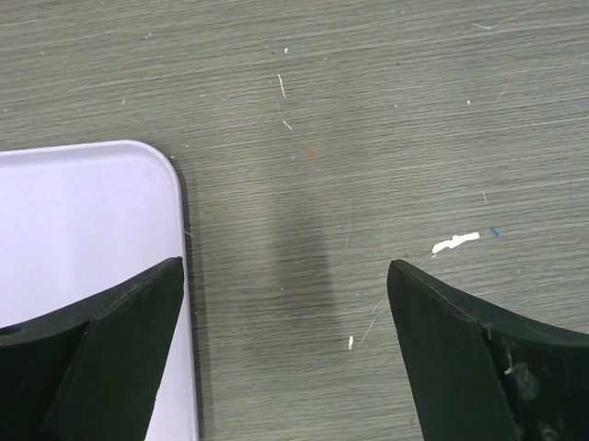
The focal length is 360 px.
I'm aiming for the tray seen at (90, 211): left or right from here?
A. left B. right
A. left
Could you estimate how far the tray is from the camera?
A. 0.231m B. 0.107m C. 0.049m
A. 0.231m
